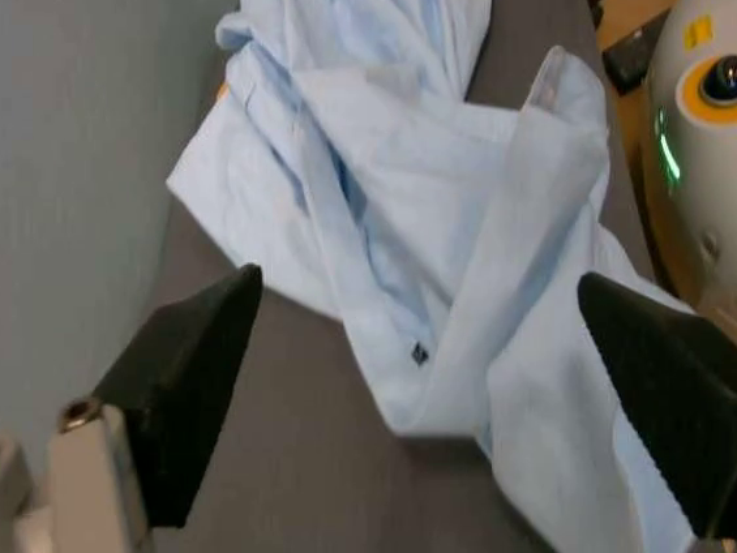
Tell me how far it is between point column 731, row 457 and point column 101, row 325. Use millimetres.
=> 637 mm
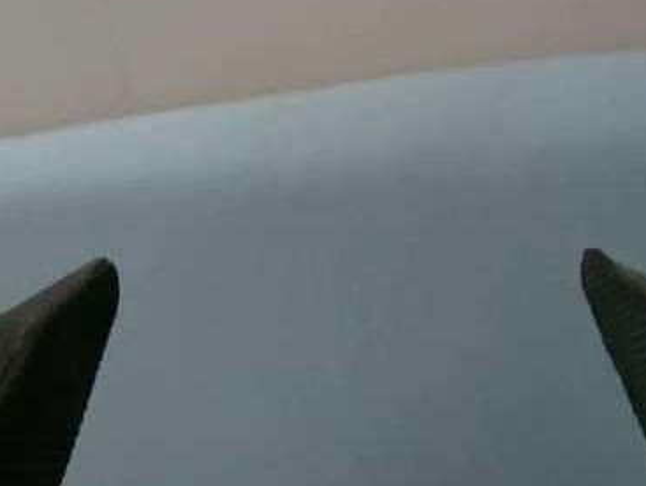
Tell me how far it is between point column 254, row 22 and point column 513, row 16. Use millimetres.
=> 250 mm
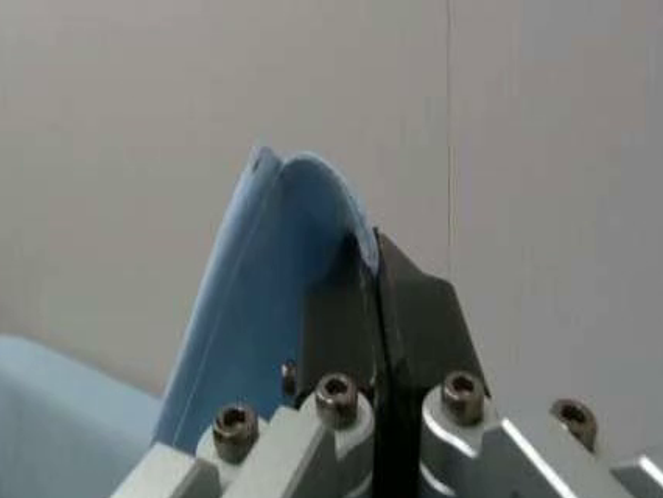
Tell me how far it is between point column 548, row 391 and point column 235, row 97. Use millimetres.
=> 478 mm
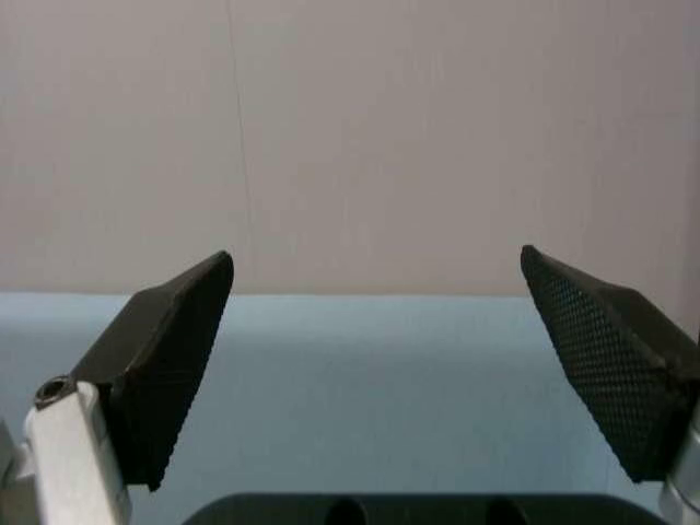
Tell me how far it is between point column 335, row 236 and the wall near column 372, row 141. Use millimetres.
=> 141 mm
